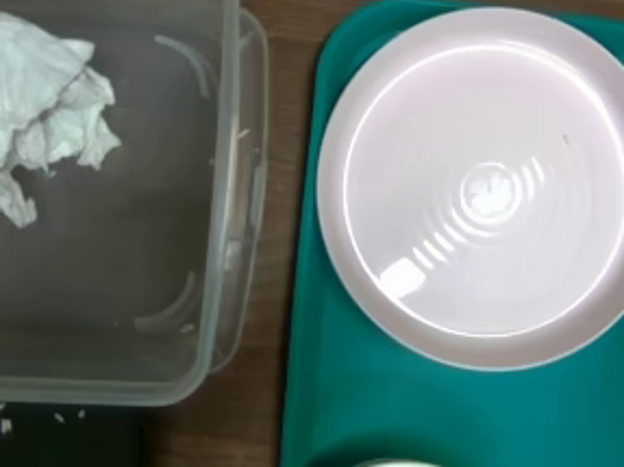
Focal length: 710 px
Depth estimate for the surface at (x=392, y=226), please.
Answer: Its depth is about 36.7 centimetres.
From this vantage point, how far off is the surface at (x=114, y=57)?
Answer: The camera is 37.4 centimetres from the surface at (x=114, y=57).
What distance is the surface at (x=46, y=35) from the camera at?
Answer: About 33.5 centimetres from the camera.
Distance, the surface at (x=155, y=268) to the surface at (x=114, y=57)?
Answer: Best guess: 10.9 centimetres.
Find the depth of the surface at (x=155, y=268).
Answer: The depth is 37.3 centimetres.
